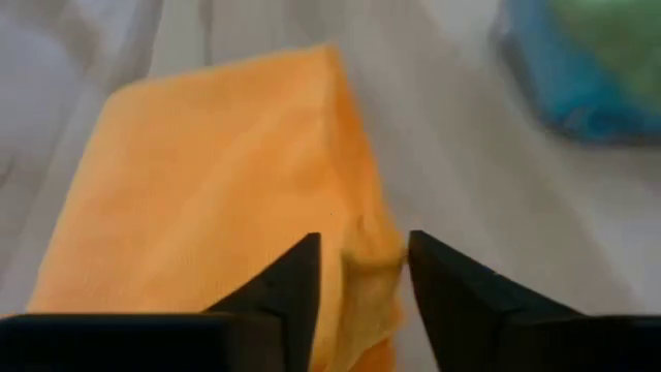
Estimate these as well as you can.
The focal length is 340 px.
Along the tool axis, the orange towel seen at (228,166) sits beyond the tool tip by 70 mm.
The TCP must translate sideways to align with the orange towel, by 65 mm to the left.
